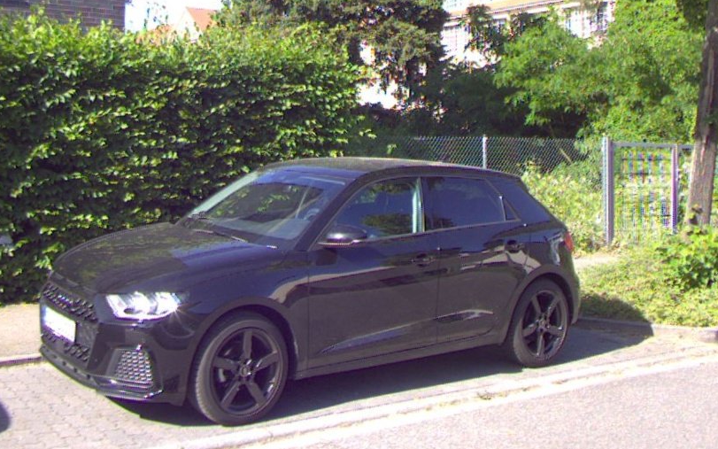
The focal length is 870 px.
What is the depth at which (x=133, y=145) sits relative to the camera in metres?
8.38

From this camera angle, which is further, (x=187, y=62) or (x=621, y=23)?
(x=621, y=23)

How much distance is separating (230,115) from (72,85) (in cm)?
172

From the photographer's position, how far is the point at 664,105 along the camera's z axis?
2021cm

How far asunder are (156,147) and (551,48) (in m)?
15.8

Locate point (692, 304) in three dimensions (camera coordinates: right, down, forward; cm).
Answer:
(282, 63, 812)

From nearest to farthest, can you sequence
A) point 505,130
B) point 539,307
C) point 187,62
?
point 539,307, point 187,62, point 505,130

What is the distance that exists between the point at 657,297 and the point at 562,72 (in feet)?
48.5

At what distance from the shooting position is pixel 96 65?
8.10 metres

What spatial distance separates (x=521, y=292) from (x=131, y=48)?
4.44 meters

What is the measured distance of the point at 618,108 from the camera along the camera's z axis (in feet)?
67.8

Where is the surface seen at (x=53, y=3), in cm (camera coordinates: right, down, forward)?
(-504, -349, 1363)

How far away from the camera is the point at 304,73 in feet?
31.2

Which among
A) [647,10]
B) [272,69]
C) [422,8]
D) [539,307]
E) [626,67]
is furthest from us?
[422,8]

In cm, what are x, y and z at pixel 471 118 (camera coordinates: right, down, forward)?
(308, -290, 2513)

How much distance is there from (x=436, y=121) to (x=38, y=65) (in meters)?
22.2

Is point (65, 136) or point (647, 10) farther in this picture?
point (647, 10)

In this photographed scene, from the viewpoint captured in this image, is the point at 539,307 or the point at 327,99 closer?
the point at 539,307

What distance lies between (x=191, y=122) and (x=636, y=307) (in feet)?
14.9

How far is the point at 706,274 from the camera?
28.3 ft

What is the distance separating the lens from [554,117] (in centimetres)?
2457

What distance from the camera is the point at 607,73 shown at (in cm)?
2015

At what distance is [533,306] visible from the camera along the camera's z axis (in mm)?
6558
